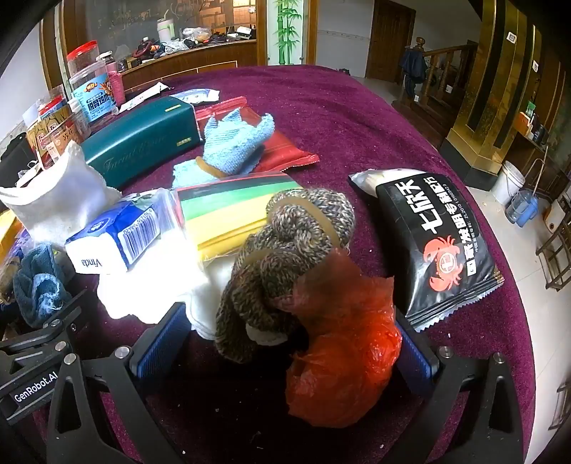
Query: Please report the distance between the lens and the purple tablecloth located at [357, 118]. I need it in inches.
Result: 10.1 inches
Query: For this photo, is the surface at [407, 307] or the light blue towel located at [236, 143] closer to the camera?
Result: the surface at [407, 307]
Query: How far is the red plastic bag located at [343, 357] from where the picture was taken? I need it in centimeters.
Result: 6.4 centimeters
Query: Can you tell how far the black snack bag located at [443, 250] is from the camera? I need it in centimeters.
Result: 9.2 centimeters
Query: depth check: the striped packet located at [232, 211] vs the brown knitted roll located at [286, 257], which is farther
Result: the striped packet
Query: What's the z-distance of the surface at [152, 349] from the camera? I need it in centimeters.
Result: 6.6 centimeters
